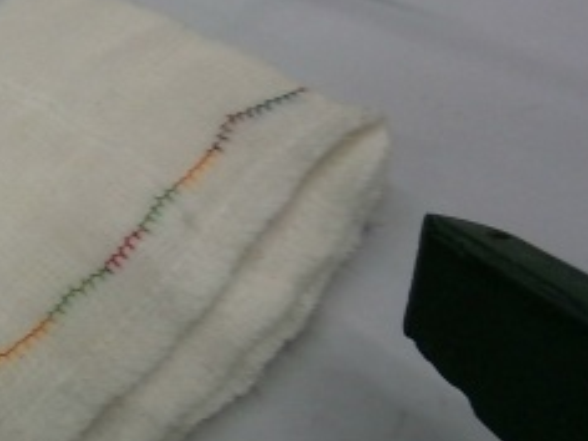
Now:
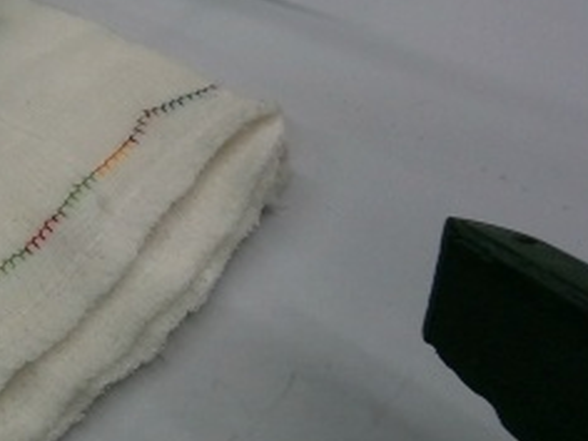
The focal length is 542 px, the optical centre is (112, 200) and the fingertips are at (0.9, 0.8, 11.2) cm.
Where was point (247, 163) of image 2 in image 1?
[350, 177]
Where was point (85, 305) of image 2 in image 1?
[175, 332]
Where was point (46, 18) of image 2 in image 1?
[110, 10]
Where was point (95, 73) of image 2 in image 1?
[171, 73]
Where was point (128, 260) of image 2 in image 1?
[220, 283]
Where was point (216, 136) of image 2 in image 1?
[313, 147]
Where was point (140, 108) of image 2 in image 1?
[224, 112]
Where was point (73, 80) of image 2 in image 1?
[146, 81]
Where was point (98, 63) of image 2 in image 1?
[173, 61]
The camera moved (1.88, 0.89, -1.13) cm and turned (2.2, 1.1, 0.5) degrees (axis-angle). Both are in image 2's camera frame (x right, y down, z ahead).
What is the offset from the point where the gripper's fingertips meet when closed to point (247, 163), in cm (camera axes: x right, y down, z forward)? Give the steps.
Same point in image 1: (350, 177)
Lens distortion: small
Without the rotation = (350, 177) rotated by (-2.2, -1.1, -0.5) degrees = (337, 196)
Disparity in x = 337 - 247 = 90 px
Pixels from centre = 337 - 112 = 225 px
Depth = (focal length * move right - pixels from centre * move ahead) / disparity = (542 * 1.88 - 225 * (-1.13)) / 90 = (1018.96 - (-254.25)) / 90 = 1273.21 / 90 = 14.1 cm
Right of the camera = (x - centre x) * depth / focal length = (247 - 112) * 14.1 / 542 = 3.5 cm
Down from the camera = (y - centre y) * depth / focal length = (163 - 200) * 14.1 / 542 = -1.0 cm
Offset = (right, down, depth) - fingertips = (3.5, -1.0, 14.1) - (0.9, 0.8, 11.2) = (2.6, -1.8, 2.9) cm
Is that point where the fingertips would close? no
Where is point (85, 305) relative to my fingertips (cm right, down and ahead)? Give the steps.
Same point in image 1: (175, 332)
Lens distortion: small
Without the rotation = (175, 332) rotated by (-2.2, -1.1, -0.5) degrees = (166, 353)
Disparity in x = 166 - 85 = 81 px
Pixels from centre = 166 - 112 = 54 px
Depth = (focal length * move right - pixels from centre * move ahead) / disparity = (542 * 1.88 - 54 * (-1.13)) / 81 = (1018.96 - (-61.02)) / 81 = 1079.98 / 81 = 13.3 cm
Right of the camera = (x - centre x) * depth / focal length = (85 - 112) * 13.3 / 542 = -0.7 cm
Down from the camera = (y - centre y) * depth / focal length = (305 - 200) * 13.3 / 542 = 2.6 cm
Offset = (right, down, depth) - fingertips = (-0.7, 2.6, 13.3) - (0.9, 0.8, 11.2) = (-1.6, 1.8, 2.1) cm
Is that point where the fingertips would close? no
